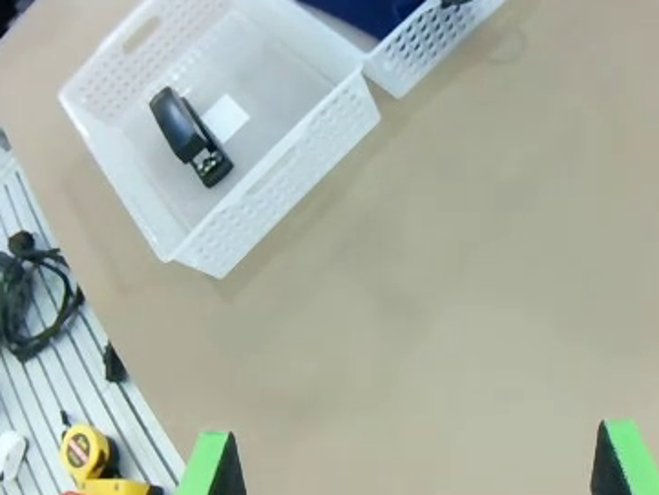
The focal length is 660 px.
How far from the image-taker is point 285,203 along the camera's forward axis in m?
0.544

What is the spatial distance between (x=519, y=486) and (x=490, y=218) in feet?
0.629

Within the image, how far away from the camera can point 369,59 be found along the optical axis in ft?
1.592

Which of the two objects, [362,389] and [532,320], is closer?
[532,320]

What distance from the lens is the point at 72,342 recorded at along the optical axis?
2.623ft

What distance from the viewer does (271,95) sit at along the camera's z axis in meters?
0.613

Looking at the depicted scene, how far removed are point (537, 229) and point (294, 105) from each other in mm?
256

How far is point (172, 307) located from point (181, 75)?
0.263 metres

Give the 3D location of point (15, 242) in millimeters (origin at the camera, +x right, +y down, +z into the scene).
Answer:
(-451, -8, 880)

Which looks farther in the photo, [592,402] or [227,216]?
[227,216]

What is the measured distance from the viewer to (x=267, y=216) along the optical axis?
1.761 feet

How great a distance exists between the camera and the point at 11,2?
9.471 ft

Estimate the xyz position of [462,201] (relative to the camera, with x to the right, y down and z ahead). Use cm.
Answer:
(9.9, -3.4, 48.7)

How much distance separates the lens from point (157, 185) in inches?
24.87

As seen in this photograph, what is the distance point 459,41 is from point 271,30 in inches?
7.65

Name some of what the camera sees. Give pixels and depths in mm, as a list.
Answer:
- stapler [187, 134]: 592 mm

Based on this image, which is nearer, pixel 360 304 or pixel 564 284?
pixel 564 284

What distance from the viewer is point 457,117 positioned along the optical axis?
51.8cm
